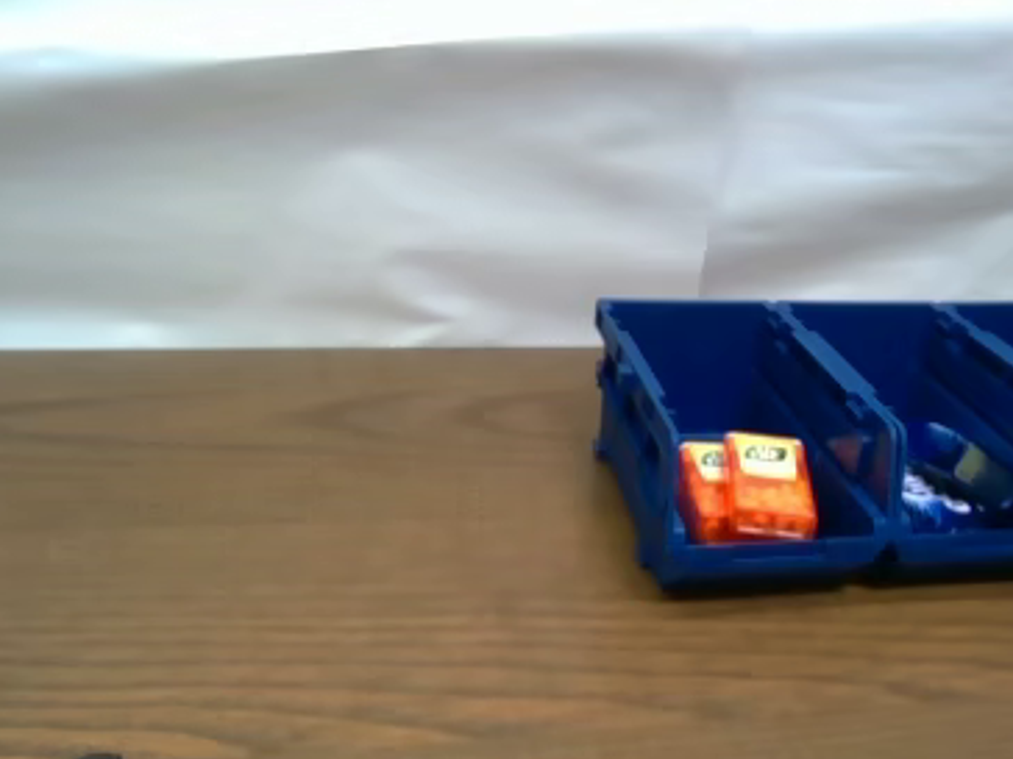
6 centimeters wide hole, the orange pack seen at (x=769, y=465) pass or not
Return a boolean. True
